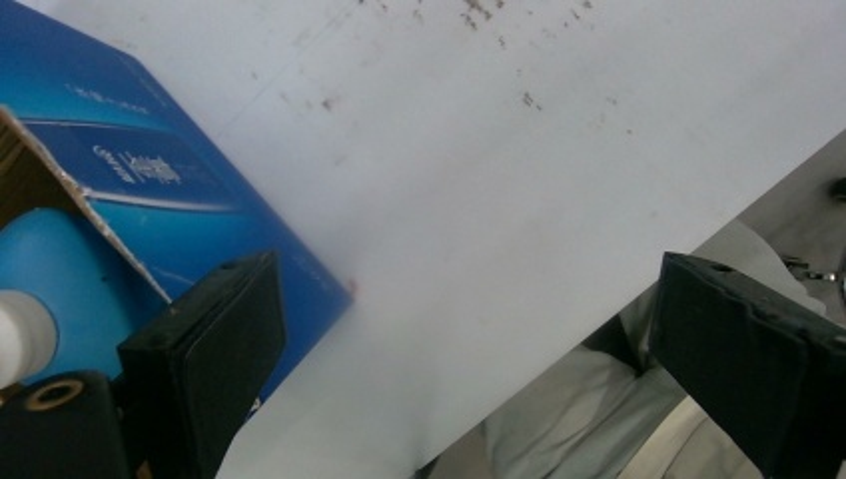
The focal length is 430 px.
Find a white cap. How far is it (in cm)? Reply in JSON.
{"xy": [26, 326], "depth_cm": 14.5}
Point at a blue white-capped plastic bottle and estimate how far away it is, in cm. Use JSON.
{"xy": [78, 300], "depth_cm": 16.2}
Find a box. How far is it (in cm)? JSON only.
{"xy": [118, 160], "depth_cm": 19.7}
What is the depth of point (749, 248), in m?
0.43
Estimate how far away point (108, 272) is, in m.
0.17
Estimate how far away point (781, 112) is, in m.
0.30
